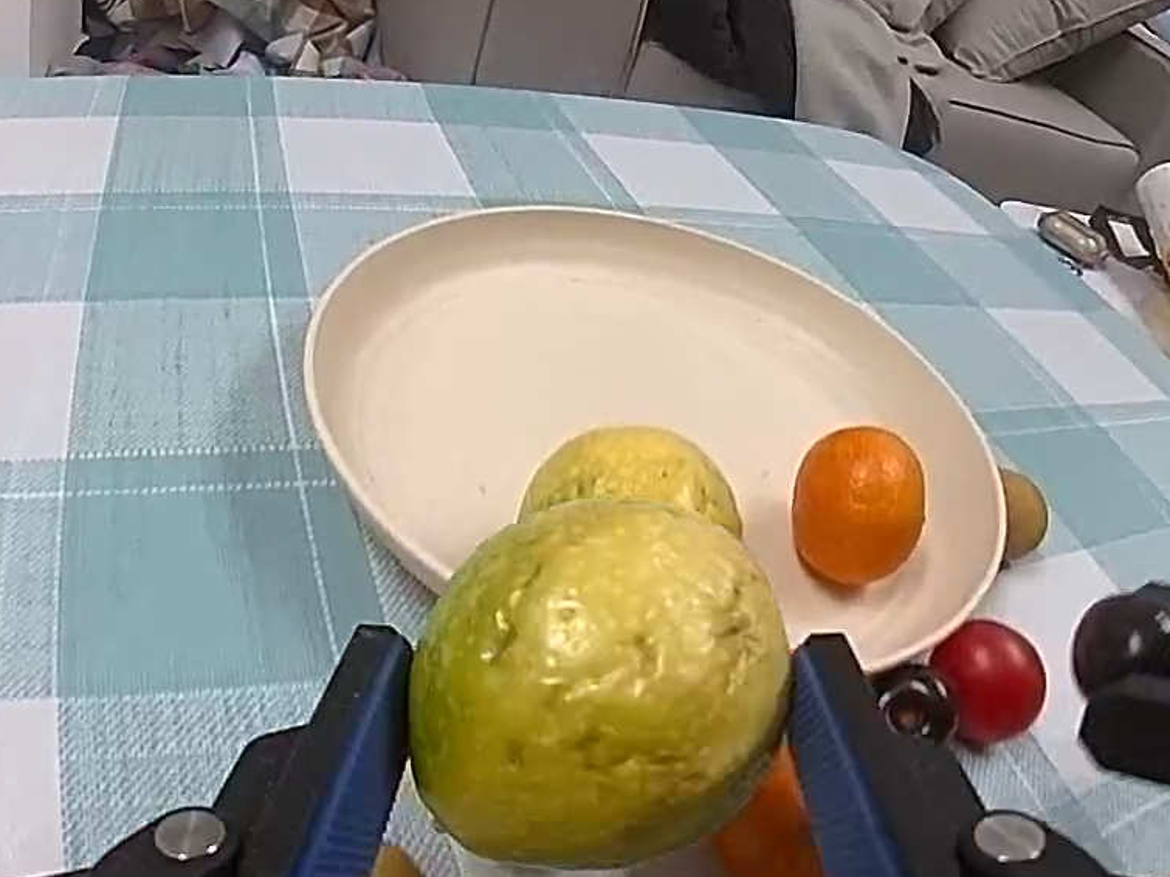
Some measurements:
Calling sorted(objects, key=lambda o: o.y) on pixel coordinates with y pointing down, which is first, the orange @ (860, 485) or the red fruit @ (991, 667)? the orange
Panning which way, right or left, would be sensible if you want the orange @ (860, 485) centred in the shot? right
If a torch held at the camera lights two identical objects, which ends up lit more strongly, the orange @ (860, 485) or the large green-yellow fruit @ (603, 660)? the large green-yellow fruit
Viewing this photo the right way up, on which side of the orange @ (860, 485) does the large green-yellow fruit @ (603, 660) appear: left or right? left
Looking at this photo, which side of the large green-yellow fruit @ (603, 660) holds the red fruit @ (991, 667), right or left? right
